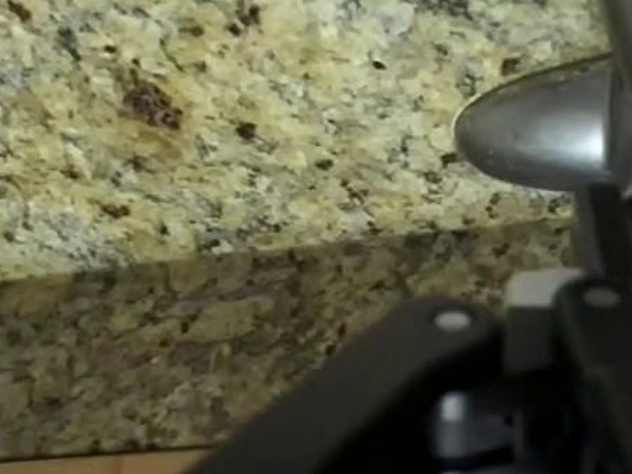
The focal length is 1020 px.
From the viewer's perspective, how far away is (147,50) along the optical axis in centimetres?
32.4

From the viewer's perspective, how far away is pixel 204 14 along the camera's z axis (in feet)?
1.003

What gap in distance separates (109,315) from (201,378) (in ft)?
0.185

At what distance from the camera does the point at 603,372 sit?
102 millimetres

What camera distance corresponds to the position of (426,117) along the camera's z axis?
31.9 centimetres

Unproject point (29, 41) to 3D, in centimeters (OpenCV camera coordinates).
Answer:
(-8.5, -6.0, 33.1)

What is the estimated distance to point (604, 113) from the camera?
282 millimetres

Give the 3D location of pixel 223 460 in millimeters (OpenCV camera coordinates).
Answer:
(-8, 21, 101)

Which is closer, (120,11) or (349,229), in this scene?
(120,11)

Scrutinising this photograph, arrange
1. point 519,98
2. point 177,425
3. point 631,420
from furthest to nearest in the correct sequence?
point 177,425
point 519,98
point 631,420

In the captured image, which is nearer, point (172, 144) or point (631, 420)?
point (631, 420)

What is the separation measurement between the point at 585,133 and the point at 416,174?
0.069 meters

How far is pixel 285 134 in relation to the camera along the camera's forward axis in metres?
0.340

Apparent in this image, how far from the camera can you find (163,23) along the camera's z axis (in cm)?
31.3

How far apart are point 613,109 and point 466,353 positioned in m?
0.173

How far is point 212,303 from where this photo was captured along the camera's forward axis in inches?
15.10

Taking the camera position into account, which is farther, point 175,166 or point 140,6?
point 175,166

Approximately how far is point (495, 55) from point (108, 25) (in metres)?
0.116

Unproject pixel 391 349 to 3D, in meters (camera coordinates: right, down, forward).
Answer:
(0.009, 0.012, 0.116)

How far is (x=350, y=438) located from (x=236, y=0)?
217mm

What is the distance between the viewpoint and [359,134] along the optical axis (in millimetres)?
332

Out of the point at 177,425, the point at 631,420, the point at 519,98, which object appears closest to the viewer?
the point at 631,420

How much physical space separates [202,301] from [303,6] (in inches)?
5.22
